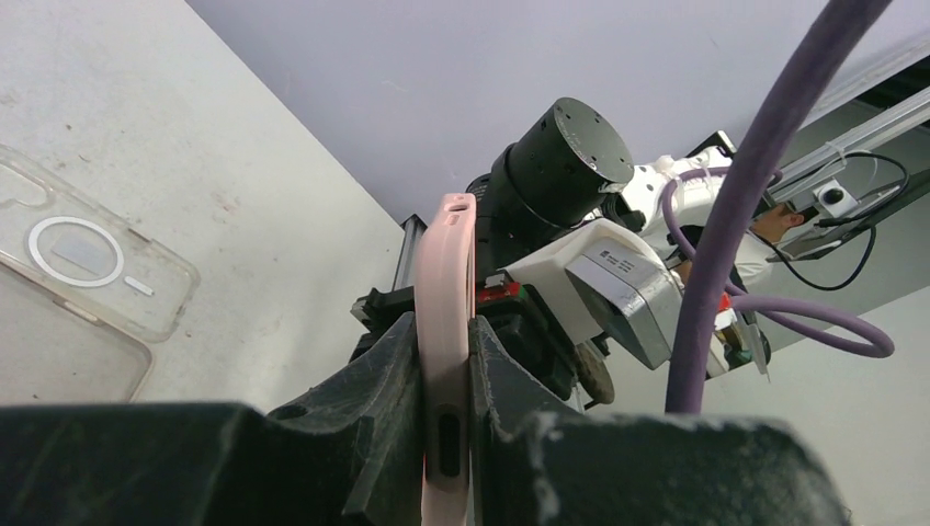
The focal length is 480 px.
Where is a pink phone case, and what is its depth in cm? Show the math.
Location: (444, 274)
Endpoints: (418, 358), (468, 359)
Apparent size = √((468 − 418)² + (359 − 358)²) = 50 px
Physical size ≈ 1.1 cm
Distance from the camera = focal length × physical size / apparent size = 480 × 1.1 / 50 = 10.6 cm
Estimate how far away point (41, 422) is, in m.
0.03
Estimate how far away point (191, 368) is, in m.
0.34
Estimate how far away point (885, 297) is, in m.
2.27
